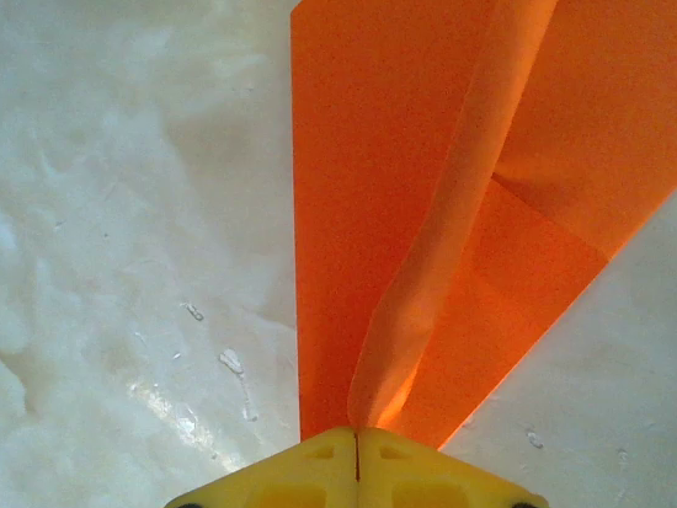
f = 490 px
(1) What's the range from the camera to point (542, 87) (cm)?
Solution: Approx. 11.1 centimeters.
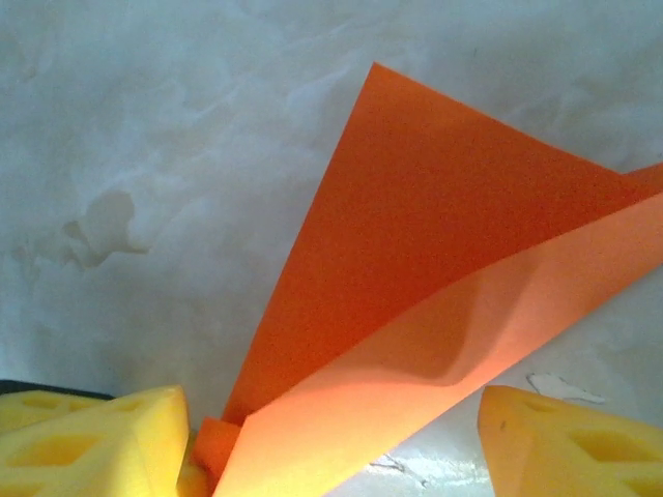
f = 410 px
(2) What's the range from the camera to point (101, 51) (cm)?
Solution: Approx. 15.5 centimeters.
